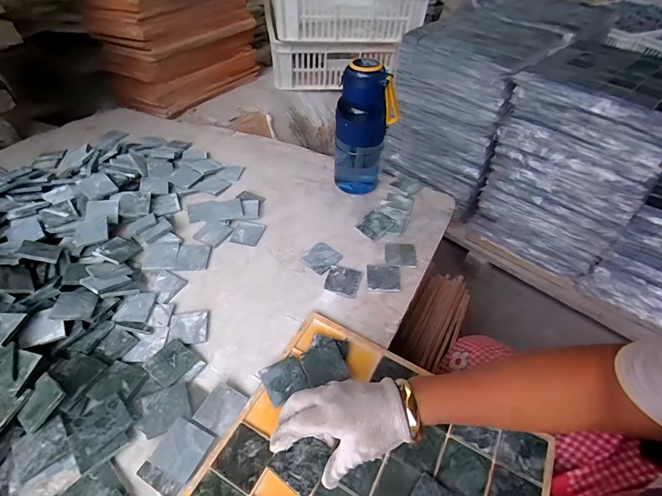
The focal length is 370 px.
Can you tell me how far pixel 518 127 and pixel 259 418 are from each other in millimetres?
861

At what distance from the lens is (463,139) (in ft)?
3.49

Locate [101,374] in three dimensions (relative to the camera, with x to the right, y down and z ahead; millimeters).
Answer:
(-278, 153, 453)

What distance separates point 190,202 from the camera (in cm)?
68.6

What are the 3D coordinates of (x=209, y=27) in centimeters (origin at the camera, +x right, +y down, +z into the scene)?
(-30.2, -54.8, 92.7)

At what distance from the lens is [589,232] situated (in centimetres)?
91.1

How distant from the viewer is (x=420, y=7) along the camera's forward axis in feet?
3.80

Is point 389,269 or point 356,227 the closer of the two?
point 389,269

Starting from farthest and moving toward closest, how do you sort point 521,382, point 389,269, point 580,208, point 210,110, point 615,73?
1. point 210,110
2. point 580,208
3. point 615,73
4. point 389,269
5. point 521,382

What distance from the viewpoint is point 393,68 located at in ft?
3.76

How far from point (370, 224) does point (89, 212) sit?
46.9 cm

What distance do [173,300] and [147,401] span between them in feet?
0.49

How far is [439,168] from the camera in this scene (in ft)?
3.85

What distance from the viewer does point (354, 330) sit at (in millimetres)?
505

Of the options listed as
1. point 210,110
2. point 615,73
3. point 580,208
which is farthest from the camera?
point 210,110

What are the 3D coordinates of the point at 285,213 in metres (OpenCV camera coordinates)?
(-0.082, -0.063, 0.674)

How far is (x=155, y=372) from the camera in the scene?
0.46 meters

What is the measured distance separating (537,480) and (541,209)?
0.75m

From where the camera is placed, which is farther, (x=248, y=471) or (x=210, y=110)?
(x=210, y=110)

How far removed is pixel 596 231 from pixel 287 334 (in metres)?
0.82

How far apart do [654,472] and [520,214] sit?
720mm

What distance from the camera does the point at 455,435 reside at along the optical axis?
1.366 ft

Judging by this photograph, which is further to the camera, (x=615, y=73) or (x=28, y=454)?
(x=615, y=73)
